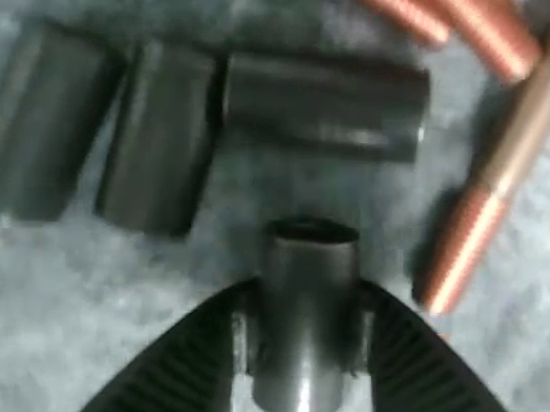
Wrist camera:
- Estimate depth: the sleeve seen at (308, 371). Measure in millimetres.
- 105 millimetres
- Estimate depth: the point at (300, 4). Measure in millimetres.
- 108 millimetres
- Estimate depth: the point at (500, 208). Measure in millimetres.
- 106 millimetres
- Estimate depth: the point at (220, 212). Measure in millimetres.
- 119 millimetres
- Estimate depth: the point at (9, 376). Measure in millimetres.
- 132 millimetres
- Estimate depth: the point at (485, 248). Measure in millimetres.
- 110 millimetres
